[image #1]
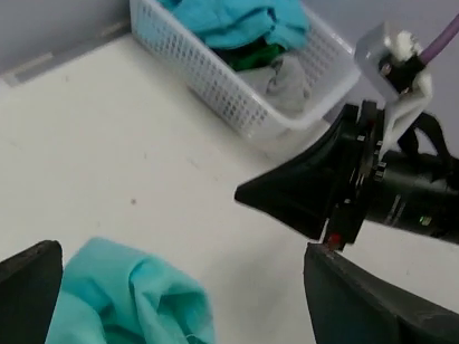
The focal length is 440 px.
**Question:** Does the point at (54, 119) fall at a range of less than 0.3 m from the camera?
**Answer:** No.

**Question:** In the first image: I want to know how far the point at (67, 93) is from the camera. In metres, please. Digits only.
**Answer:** 0.588

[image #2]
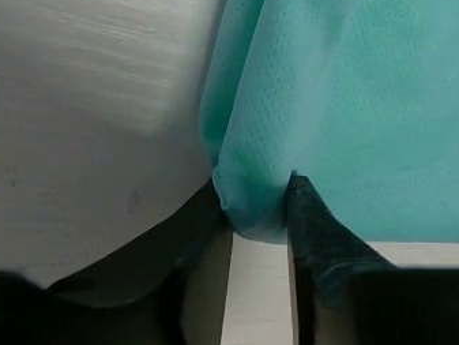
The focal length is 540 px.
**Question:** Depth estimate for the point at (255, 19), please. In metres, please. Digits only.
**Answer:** 0.122

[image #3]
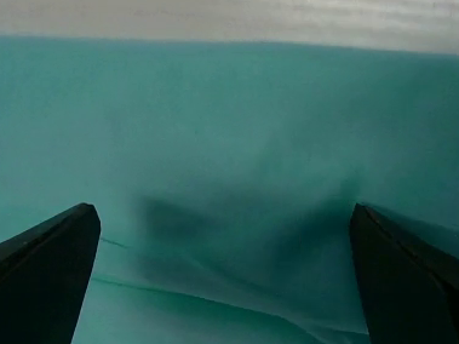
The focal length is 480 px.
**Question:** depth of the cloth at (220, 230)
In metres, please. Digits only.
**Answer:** 0.172

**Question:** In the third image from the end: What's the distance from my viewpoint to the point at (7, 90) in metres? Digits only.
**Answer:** 0.556

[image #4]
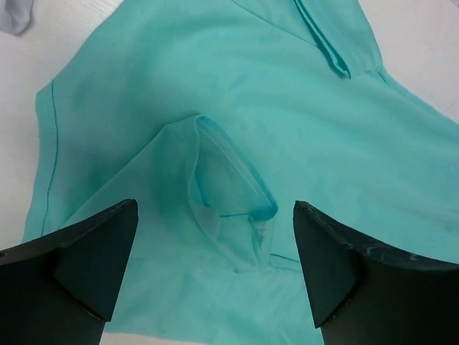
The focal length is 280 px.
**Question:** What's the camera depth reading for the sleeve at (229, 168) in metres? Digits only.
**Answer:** 0.246

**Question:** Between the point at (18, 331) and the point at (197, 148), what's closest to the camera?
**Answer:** point at (18, 331)

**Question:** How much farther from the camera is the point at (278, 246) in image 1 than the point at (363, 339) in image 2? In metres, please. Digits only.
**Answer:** 0.559

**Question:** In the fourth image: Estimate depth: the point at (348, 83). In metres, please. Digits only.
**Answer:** 0.244

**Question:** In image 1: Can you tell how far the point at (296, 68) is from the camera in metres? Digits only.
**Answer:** 0.672

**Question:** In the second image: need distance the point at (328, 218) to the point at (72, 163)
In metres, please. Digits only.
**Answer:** 0.062

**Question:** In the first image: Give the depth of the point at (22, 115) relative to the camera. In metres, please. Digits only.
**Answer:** 0.539

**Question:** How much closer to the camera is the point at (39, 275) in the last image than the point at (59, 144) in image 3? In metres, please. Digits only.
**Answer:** 0.118

